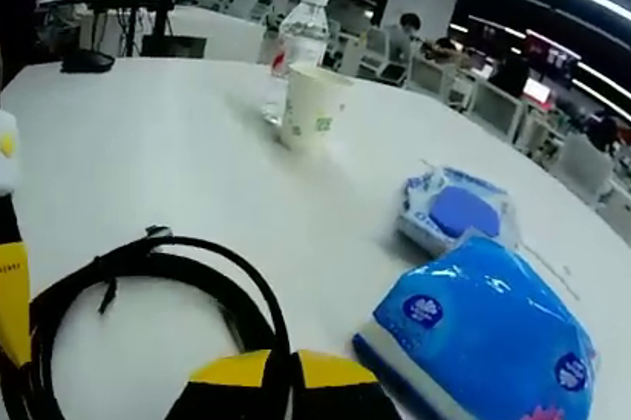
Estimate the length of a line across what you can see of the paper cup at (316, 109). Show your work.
True span ≈ 5.5 cm
Edge pixels: (285, 105), (338, 113)
Span in the image = sqrt((338 - 285)^2 + (113 - 105)^2) = 54 px
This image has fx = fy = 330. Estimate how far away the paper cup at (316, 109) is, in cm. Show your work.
Depth = focal length * true span / span in the image = 330 * 5.5 / 54 = 33.6 cm
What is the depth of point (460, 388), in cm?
11.8
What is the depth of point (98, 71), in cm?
44.7
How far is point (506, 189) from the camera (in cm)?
44.9
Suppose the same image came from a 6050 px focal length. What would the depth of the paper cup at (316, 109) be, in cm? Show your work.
Depth = focal length * true span / span in the image = 6050 * 5.5 / 54 = 616.2 cm
